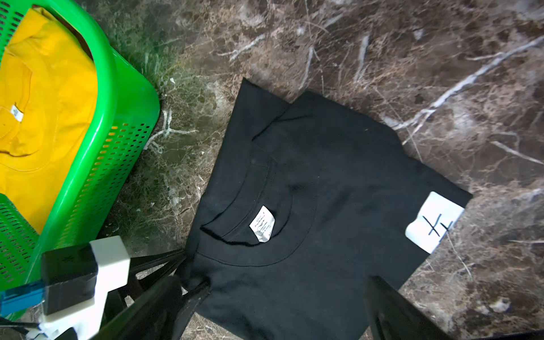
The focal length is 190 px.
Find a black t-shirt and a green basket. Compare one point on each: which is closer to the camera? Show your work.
Black t-shirt: pixel (323, 182), depth ≈ 20.1 cm
Green basket: pixel (112, 96), depth ≈ 15.9 cm
Depths: 15.9 < 20.1
Closer to the camera: green basket
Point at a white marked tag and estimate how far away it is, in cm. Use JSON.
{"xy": [432, 227], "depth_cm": 17.8}
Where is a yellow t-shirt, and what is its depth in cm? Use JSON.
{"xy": [49, 96], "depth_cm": 23.4}
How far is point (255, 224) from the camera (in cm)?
22.9
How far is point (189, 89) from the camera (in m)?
0.244
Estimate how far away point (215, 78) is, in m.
0.233
